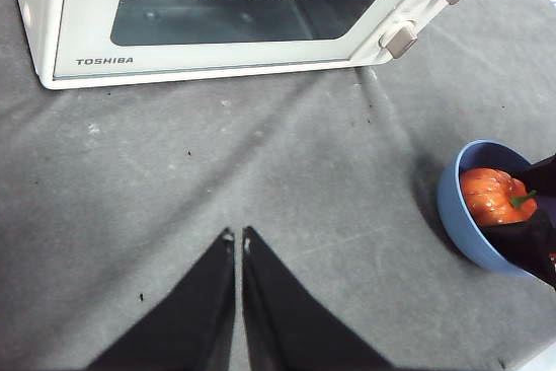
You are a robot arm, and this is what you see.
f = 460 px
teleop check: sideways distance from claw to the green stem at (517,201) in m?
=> right 0.257m
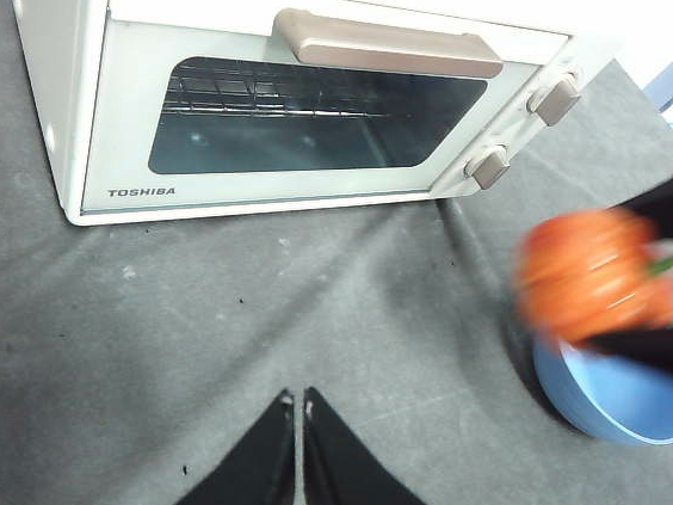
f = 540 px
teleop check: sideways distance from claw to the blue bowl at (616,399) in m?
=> right 0.273m
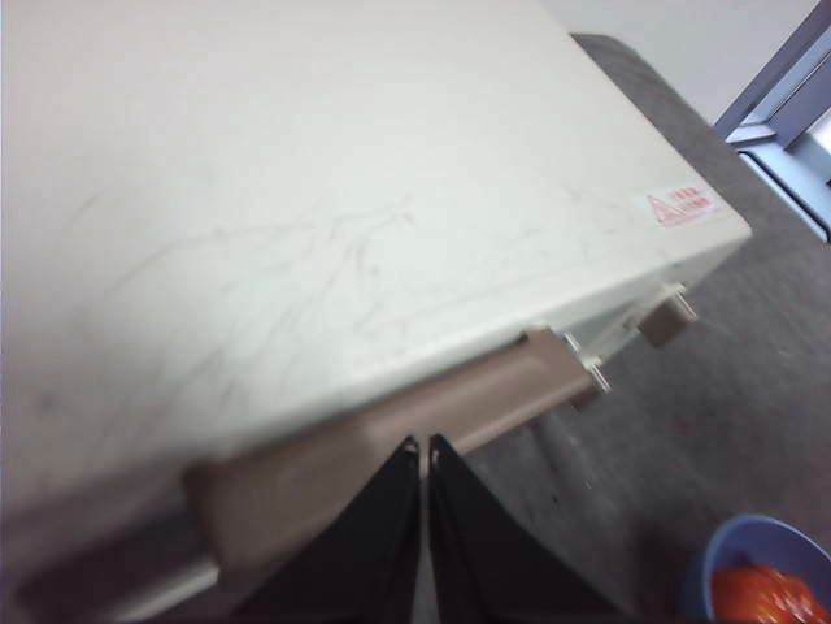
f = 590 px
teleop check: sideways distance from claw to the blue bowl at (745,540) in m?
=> right 0.214m
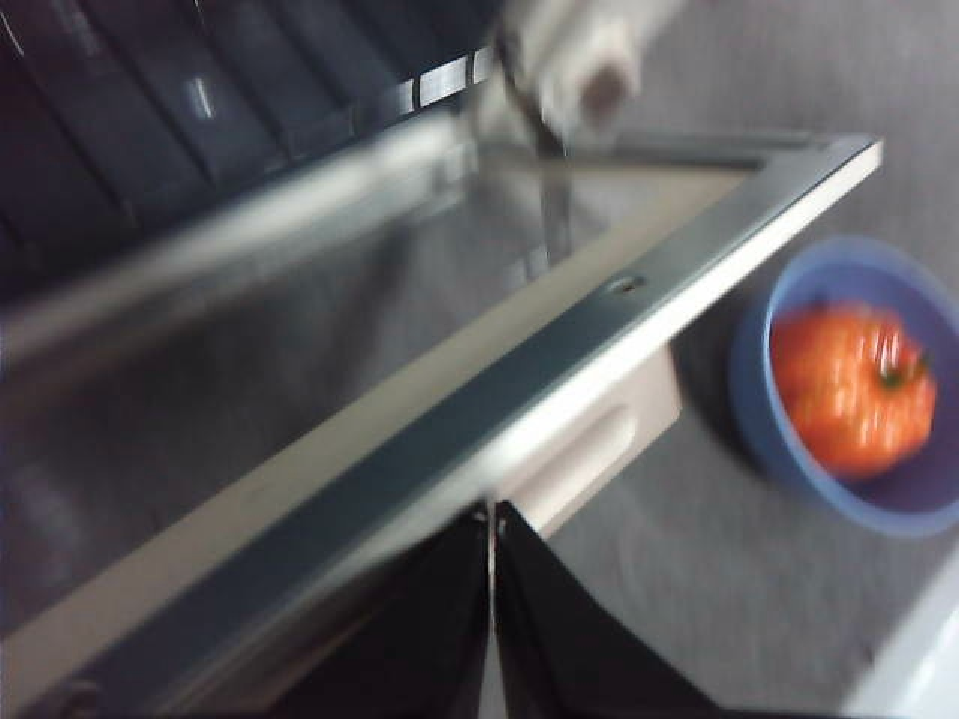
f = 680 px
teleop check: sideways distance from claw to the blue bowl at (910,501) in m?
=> right 0.197m
